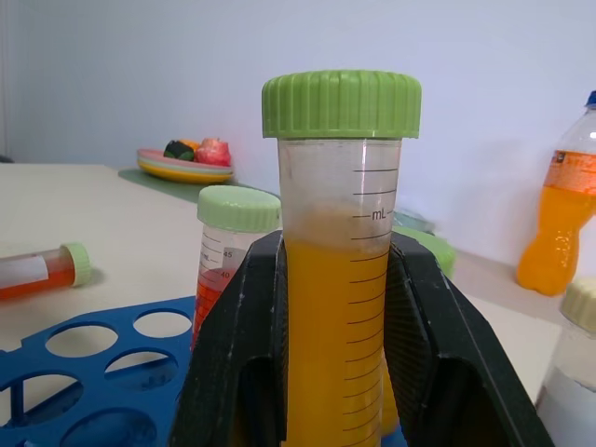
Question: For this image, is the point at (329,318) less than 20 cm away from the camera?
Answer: Yes

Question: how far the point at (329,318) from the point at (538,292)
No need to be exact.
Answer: 48 cm

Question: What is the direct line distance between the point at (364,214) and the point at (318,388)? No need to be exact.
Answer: 4 cm

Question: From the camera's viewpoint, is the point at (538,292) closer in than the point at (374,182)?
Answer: No

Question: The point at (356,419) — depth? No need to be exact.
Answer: 9 cm

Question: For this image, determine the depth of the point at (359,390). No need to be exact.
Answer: 8 cm

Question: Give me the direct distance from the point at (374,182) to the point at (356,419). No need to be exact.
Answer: 6 cm

